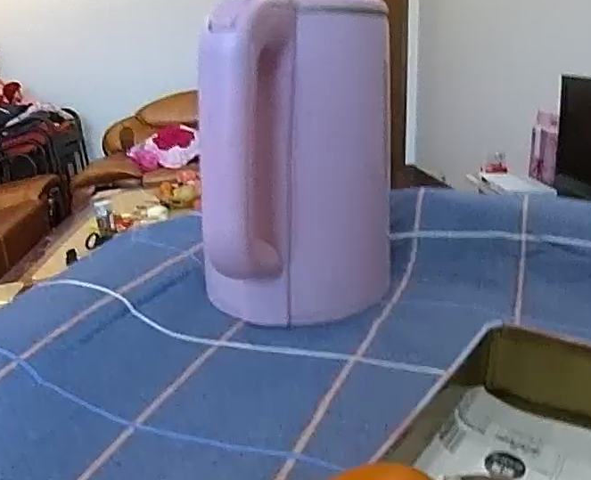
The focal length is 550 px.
> Depth to the lilac kettle @ 300,157, please. Round it.
The camera depth at the lilac kettle @ 300,157 is 33 centimetres.
> Depth to pixel 4,370, please. Round it.
The camera depth at pixel 4,370 is 28 centimetres.
> Depth to the blue checked cloth @ 51,424, please. Round it.
The camera depth at the blue checked cloth @ 51,424 is 25 centimetres.
> Depth to pixel 510,32, please. Round it.
The camera depth at pixel 510,32 is 270 centimetres.
> Depth to pixel 133,65, please. Round it.
The camera depth at pixel 133,65 is 397 centimetres.
> Depth to pixel 168,147, please. Round it.
The camera depth at pixel 168,147 is 338 centimetres.
